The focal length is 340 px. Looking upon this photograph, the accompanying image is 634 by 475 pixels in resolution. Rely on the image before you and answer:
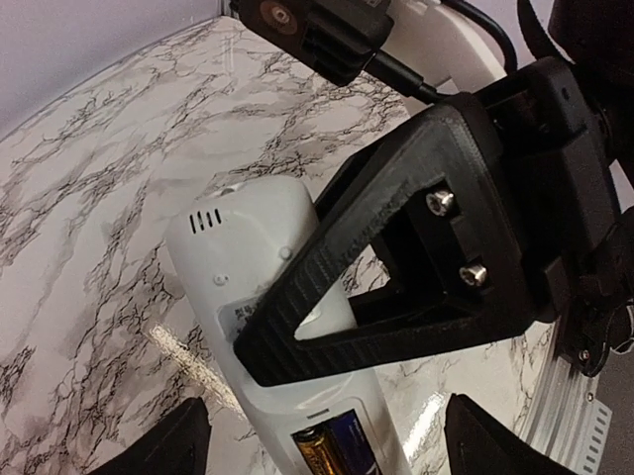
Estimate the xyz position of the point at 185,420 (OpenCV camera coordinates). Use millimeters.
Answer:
(-38, 48, 78)

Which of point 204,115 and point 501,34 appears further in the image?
point 204,115

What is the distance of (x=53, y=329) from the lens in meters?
0.216

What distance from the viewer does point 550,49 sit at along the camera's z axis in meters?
0.091

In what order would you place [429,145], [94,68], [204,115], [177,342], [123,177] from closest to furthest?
1. [429,145]
2. [177,342]
3. [123,177]
4. [204,115]
5. [94,68]

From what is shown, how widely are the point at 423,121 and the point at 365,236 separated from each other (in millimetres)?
30

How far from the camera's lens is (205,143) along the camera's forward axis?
343mm

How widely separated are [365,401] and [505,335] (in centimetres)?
4.7

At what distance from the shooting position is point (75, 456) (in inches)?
6.70

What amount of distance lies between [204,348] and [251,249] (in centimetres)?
18.5

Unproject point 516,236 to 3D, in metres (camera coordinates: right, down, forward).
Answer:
(0.050, -0.002, 0.076)

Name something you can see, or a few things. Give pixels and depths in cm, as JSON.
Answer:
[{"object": "batteries", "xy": [332, 450], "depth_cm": 9.4}, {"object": "white remote control", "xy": [243, 267], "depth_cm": 8.4}]

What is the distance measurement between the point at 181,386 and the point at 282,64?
442 mm

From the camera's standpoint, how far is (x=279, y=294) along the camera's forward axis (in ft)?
0.258

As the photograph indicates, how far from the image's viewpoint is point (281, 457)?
94 mm

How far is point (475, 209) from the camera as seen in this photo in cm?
7.4

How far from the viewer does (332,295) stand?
0.090 meters

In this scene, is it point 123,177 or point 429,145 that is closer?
point 429,145
